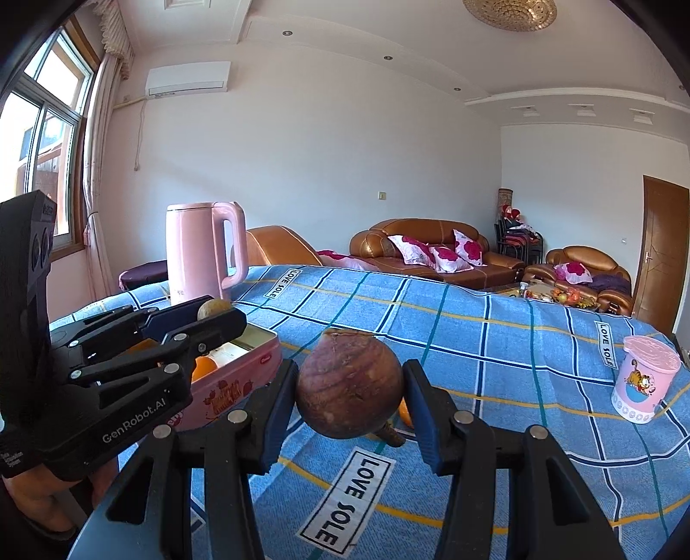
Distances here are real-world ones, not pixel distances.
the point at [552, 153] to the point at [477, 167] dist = 1.363m
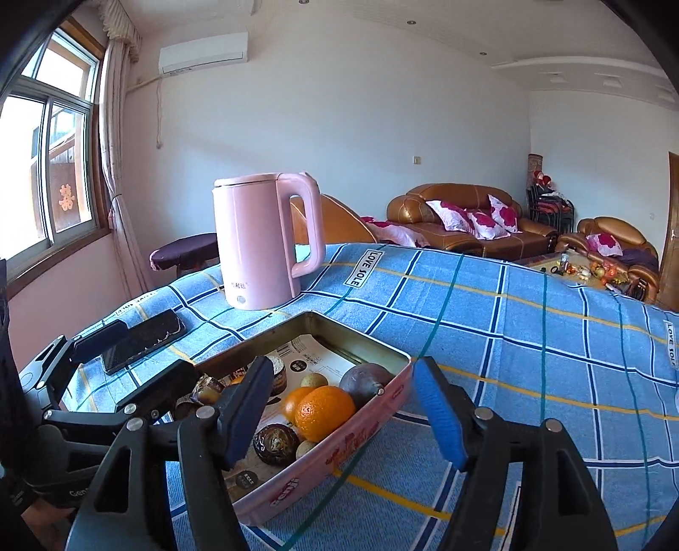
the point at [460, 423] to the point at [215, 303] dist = 0.442m
